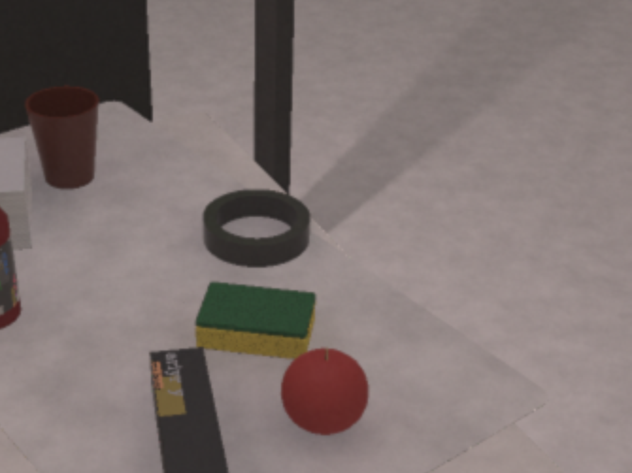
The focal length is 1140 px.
[request] If I drew a straight line from the box at <193, 458> to the surface at <31, 236>, how long would it be? Answer in a sentence.
[reply] Measured point to point, the box at <193, 458> and the surface at <31, 236> are 0.368m apart.
[request] In this image, which is closer: the surface at <372, 281> or the box at <193, 458>? Answer in a sentence.
[reply] Checking the surface at <372, 281> against the box at <193, 458>, the one with less depth is the box at <193, 458>.
[request] Determine whether the surface at <274, 168> or the surface at <240, 262> is closer to the camera. Answer in a sentence.
[reply] Of the surface at <274, 168> and the surface at <240, 262>, the one in front from the camera's view is the surface at <240, 262>.
[request] Give the range difference of the surface at <31, 236> relative to the surface at <185, 430>. Answer in a sentence.
[reply] Depth-wise, the surface at <31, 236> exceeds the surface at <185, 430> by 0.258m.
[request] Estimate the distance that separates the surface at <240, 262> and the surface at <185, 430>. Answer in a sentence.
[reply] From the surface at <240, 262> to the surface at <185, 430> it is 0.267m.
[request] Need depth of the surface at <93, 102> from the camera. Answer in a sentence.
[reply] The depth of the surface at <93, 102> is 1.135m.
[request] Let me know the depth of the surface at <227, 287>. Answer in a sentence.
[reply] From where the picture was taken, the surface at <227, 287> is about 0.957m away.
[request] Give the 3D distance separating the surface at <274, 168> and the surface at <227, 287>. Answer in a sentence.
[reply] The distance of the surface at <274, 168> from the surface at <227, 287> is about 1.448m.
